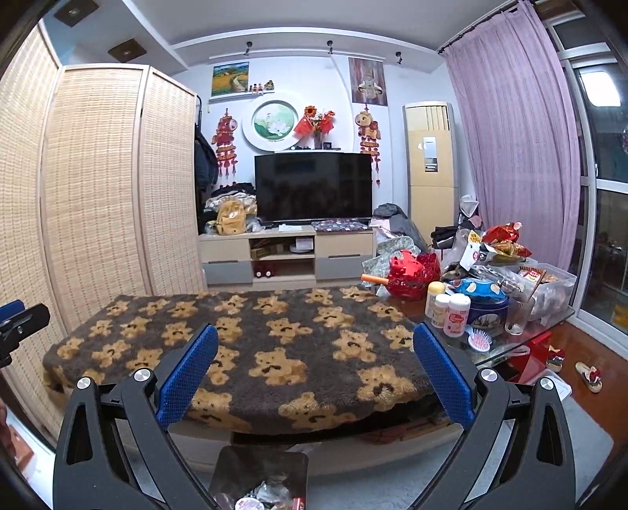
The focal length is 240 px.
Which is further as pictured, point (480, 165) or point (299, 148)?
point (299, 148)

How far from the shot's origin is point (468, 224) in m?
1.796

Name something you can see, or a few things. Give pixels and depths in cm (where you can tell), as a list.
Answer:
- TV (314, 186): 213.4 cm
- blue tin (483, 305): 52.3 cm
- glass (518, 312)
- red basket (412, 273): 74.7 cm
- hairbrush (481, 339): 47.0 cm

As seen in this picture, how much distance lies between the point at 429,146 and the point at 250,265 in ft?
6.112

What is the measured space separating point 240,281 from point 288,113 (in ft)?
5.489

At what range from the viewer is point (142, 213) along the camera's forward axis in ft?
2.881

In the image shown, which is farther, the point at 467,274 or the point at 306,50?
the point at 306,50

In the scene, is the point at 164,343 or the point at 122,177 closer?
the point at 164,343

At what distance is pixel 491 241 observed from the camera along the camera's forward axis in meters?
0.753

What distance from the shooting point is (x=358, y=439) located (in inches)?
19.90

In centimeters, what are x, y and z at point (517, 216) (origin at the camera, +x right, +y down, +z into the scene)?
(157.9, -32.3, 134.3)

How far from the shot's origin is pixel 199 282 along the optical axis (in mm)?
1395

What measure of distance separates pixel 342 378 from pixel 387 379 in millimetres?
86

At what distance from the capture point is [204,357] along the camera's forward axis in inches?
3.86

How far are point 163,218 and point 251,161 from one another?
137.1 centimetres

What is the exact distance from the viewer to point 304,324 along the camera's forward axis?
25.04 inches

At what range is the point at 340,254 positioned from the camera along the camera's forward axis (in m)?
1.897

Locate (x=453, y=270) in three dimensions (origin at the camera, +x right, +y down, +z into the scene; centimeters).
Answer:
(46.9, 4.0, 71.2)
